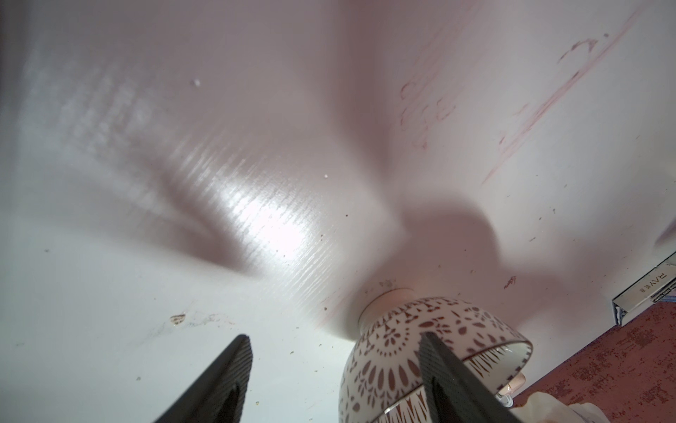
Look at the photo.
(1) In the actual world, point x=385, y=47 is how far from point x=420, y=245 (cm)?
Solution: 10.3
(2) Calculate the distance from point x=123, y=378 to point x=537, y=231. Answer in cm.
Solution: 28.2
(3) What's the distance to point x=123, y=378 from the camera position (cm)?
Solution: 12.2
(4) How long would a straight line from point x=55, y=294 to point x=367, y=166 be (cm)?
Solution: 12.9
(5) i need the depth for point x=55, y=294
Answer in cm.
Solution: 8.8
